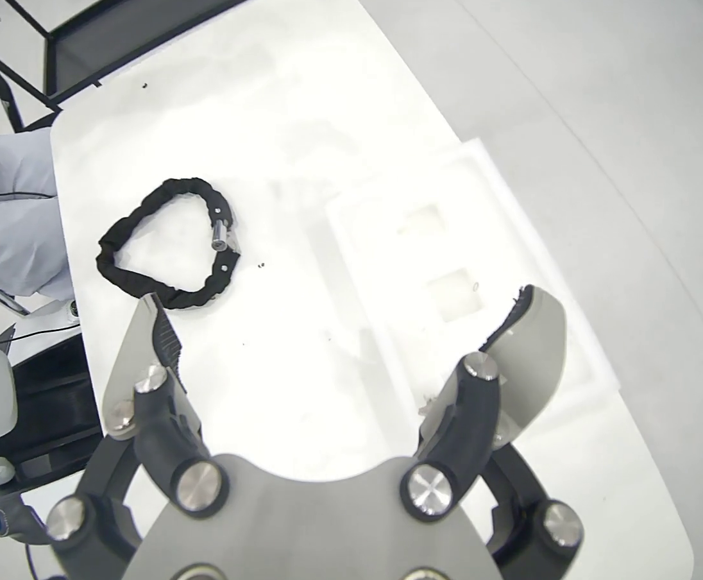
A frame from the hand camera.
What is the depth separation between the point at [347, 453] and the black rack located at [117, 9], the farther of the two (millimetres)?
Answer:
The black rack located at [117, 9] is 477 millimeters farther back.
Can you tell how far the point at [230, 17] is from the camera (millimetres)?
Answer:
Somewhere near 483 millimeters.
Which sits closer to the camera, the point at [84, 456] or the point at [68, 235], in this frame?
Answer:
That's the point at [68, 235].
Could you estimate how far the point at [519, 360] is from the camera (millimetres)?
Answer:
I'd say 85 millimeters.
